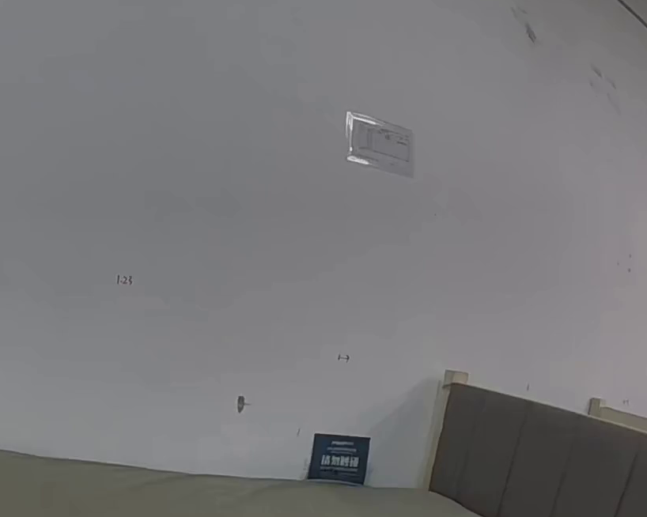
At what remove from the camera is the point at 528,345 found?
4.851 ft

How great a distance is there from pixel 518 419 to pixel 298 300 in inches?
24.60

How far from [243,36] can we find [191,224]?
2.010 feet

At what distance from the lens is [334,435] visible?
3.889ft

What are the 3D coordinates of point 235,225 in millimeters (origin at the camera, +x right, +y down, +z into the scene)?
(-224, -88, 1167)

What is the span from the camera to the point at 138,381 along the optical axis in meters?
1.009

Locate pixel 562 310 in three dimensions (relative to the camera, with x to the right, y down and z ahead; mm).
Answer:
(892, 127, 1563)

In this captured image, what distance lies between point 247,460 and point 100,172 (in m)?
0.851

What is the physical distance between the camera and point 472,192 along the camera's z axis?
57.75 inches

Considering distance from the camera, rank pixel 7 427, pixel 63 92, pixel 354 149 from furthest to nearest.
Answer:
pixel 354 149 > pixel 63 92 > pixel 7 427

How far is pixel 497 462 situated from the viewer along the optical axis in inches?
38.20

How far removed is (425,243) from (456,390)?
1.410ft

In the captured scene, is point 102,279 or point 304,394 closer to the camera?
point 102,279

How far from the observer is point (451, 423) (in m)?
1.189

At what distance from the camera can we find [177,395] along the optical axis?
3.416 ft

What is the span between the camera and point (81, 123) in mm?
1061

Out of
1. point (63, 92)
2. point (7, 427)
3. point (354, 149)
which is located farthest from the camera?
point (354, 149)

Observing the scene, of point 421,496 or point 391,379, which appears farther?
point 391,379

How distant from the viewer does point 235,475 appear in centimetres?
106.5

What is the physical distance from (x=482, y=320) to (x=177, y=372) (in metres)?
0.949

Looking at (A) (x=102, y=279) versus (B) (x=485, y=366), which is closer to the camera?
(A) (x=102, y=279)

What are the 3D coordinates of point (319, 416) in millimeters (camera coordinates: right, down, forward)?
(-1, 420, 1176)

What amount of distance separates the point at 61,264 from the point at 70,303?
0.339 ft
